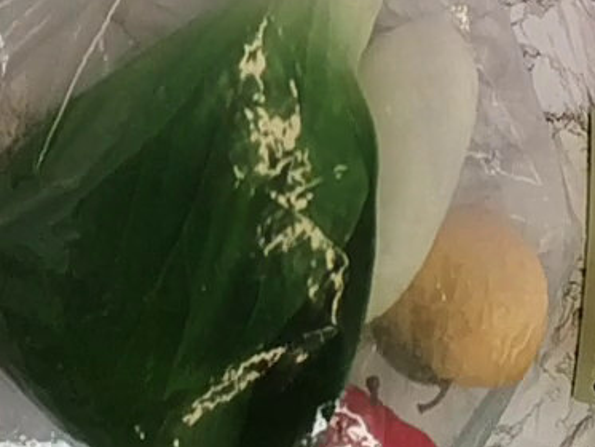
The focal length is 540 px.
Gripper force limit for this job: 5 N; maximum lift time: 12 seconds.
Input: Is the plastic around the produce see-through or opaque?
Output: The plastic is see-through.
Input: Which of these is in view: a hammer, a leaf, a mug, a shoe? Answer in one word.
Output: Leaf
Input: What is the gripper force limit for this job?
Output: The gripper force limit is 5 N.
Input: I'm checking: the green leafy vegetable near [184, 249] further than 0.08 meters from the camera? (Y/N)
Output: Y
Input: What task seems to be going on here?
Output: Handling bagged produce
